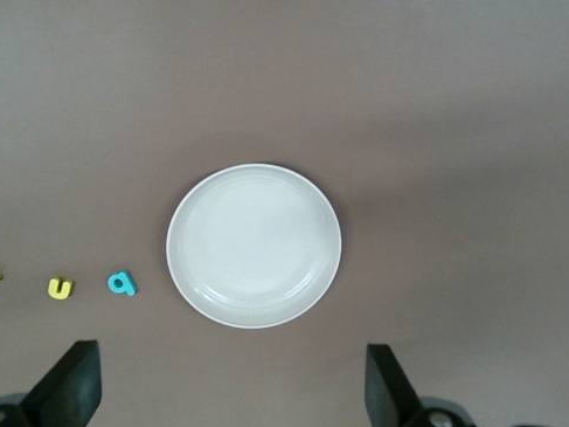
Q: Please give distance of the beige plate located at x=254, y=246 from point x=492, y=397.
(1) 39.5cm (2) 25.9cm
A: 1
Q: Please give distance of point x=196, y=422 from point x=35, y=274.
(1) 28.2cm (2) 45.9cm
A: 1
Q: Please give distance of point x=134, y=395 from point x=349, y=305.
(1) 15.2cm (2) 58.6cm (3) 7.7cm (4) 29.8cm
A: 4
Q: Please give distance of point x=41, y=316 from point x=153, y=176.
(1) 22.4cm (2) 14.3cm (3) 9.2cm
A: 1
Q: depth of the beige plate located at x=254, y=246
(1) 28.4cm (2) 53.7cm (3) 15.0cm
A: 2
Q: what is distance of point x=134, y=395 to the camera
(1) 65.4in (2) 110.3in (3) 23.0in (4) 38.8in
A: 3
